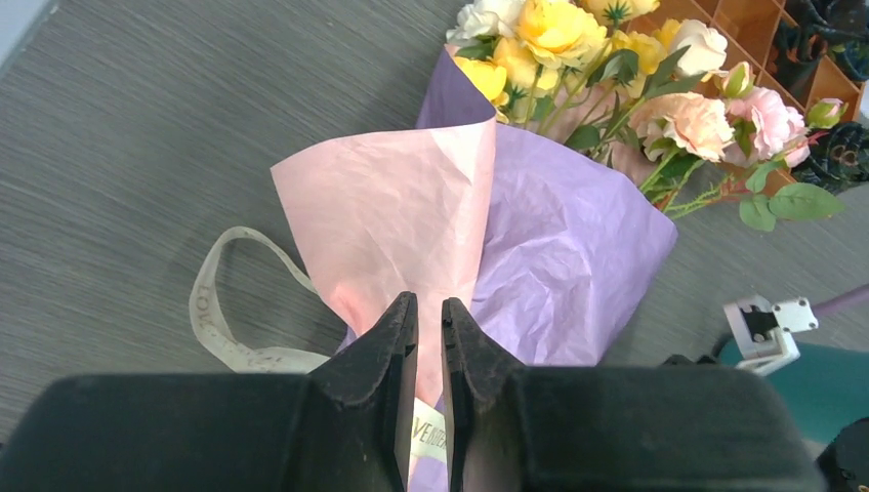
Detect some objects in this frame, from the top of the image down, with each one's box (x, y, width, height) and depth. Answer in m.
yellow artificial flower: [516, 0, 91, 70], 0.307 m
yellow artificial flower: [653, 18, 28, 32], 0.370 m
white artificial flower: [669, 19, 59, 58], 0.330 m
yellow artificial flower: [612, 31, 56, 44], 0.357 m
yellow artificial flower: [492, 37, 66, 59], 0.322 m
yellow artificial flower: [454, 56, 55, 52], 0.329 m
pink artificial rose: [728, 87, 64, 72], 0.400 m
pink artificial rose: [630, 92, 104, 70], 0.371 m

